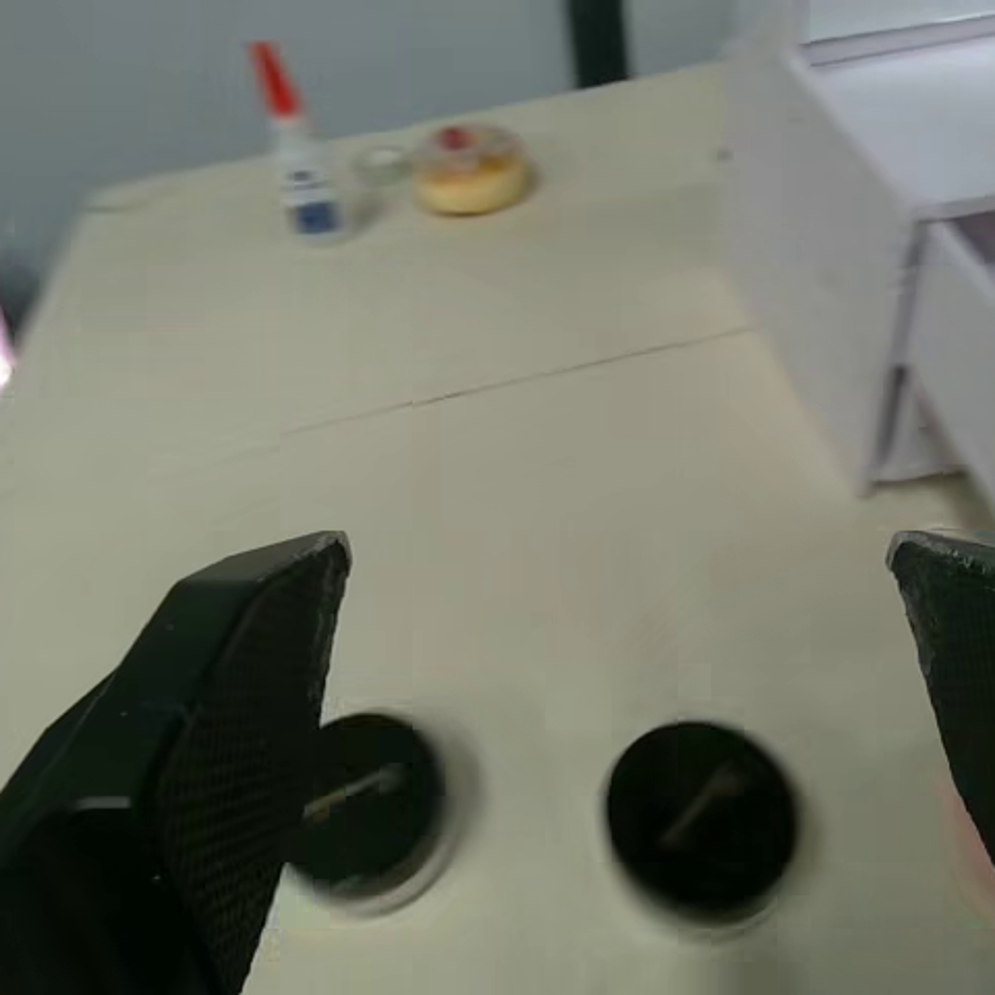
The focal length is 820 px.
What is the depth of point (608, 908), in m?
0.222
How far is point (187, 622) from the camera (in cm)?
6.9
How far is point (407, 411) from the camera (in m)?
0.401
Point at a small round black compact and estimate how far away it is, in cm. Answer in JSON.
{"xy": [699, 803], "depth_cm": 21.5}
